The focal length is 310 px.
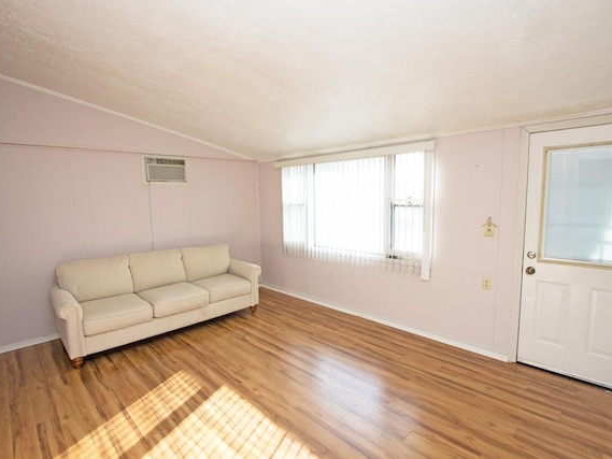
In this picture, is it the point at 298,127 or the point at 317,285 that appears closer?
the point at 298,127

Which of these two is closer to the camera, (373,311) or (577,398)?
(577,398)

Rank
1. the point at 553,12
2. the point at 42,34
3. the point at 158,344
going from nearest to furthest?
the point at 553,12, the point at 42,34, the point at 158,344

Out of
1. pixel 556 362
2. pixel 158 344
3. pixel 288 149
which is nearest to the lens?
pixel 556 362

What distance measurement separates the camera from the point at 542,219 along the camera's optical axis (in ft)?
8.54

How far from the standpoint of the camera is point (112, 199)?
3.65m

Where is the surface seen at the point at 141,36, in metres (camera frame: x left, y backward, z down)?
(1.09, -2.03, -1.28)

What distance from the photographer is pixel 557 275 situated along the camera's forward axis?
2.57m

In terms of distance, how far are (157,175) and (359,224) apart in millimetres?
2664

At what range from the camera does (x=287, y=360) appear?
2889 mm

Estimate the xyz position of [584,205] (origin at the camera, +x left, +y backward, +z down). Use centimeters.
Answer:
(-217, -242, -18)

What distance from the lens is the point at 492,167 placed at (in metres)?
2.80

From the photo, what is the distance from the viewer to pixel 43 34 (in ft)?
7.12

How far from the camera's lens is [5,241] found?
3.07 meters

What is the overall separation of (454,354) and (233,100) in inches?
125

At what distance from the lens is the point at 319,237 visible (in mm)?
4322

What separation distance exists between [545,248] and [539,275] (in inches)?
9.3

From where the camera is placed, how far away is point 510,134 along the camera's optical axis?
8.81ft

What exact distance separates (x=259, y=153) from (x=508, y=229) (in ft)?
10.8

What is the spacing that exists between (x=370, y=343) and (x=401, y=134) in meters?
2.17

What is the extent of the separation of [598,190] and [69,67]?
4.38 m

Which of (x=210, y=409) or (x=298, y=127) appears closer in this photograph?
(x=210, y=409)

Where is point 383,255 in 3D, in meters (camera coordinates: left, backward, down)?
(-0.90, -3.62, 0.30)
